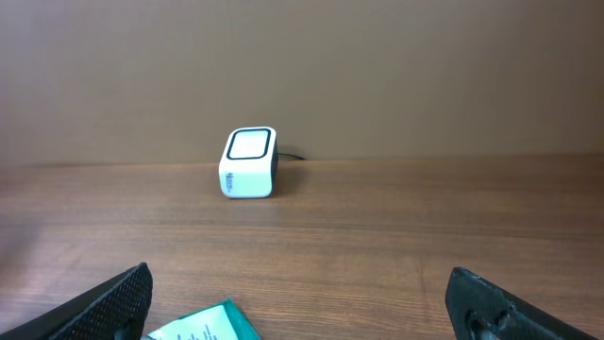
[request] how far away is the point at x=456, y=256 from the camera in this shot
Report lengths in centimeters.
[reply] approx. 35.4 cm
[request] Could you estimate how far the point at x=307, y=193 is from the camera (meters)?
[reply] approx. 0.522 m
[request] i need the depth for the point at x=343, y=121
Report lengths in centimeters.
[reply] approx. 59.6 cm
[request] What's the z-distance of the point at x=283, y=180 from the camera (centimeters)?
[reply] approx. 57.0 cm
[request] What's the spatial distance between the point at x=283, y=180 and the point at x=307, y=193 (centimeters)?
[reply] approx. 6.7 cm
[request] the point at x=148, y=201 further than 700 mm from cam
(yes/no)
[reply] no
